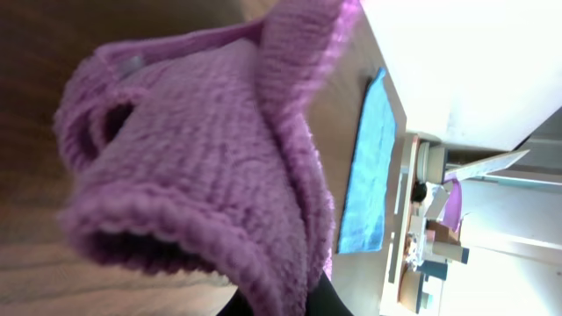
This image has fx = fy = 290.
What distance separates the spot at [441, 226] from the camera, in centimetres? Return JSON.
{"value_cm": 178.0}
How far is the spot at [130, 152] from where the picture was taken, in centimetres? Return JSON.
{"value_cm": 7.0}
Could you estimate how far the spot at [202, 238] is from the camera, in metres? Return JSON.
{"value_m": 0.065}
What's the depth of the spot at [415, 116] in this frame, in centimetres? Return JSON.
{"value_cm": 97.1}
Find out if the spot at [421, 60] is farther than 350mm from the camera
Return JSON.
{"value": true}
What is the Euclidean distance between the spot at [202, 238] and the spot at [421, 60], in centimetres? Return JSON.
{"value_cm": 63.6}
